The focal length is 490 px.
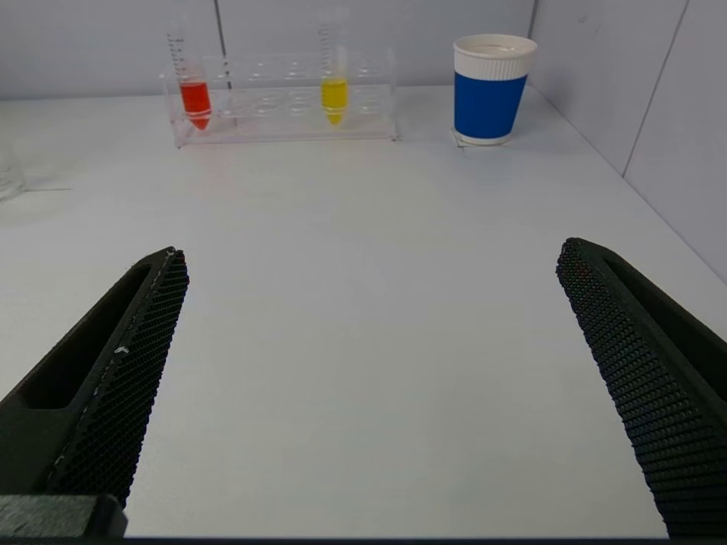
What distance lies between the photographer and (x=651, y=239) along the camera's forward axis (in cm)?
38.1

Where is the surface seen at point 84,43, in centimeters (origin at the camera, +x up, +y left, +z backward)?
(29.8, 36.3, -61.9)

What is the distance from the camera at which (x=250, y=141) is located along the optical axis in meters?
0.53

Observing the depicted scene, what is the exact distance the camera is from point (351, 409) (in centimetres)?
25.7

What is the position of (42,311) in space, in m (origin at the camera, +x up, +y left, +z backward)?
(-0.026, 0.215, -0.315)

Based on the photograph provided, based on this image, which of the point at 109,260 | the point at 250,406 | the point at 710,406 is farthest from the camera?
the point at 109,260

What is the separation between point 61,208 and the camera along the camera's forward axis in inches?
16.54

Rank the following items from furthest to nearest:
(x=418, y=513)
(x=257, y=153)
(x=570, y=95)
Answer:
(x=570, y=95) > (x=257, y=153) > (x=418, y=513)

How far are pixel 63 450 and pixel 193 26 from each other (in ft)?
2.19

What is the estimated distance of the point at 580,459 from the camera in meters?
0.24

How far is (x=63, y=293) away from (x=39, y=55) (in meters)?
0.47

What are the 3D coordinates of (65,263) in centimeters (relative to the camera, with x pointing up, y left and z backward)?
(0.7, 22.5, -35.8)

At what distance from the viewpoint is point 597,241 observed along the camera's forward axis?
38.0 cm

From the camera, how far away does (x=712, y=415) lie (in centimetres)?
7.6

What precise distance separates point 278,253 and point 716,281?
0.990ft

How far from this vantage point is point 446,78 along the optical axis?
0.68m

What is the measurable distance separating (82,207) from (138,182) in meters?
0.06

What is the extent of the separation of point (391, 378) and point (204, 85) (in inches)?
15.22

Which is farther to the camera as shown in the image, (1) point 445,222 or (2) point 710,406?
(1) point 445,222

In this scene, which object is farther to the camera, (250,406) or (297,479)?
(250,406)

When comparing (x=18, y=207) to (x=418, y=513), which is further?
(x=18, y=207)

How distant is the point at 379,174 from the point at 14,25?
1.728 ft

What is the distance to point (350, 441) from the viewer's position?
0.796 ft
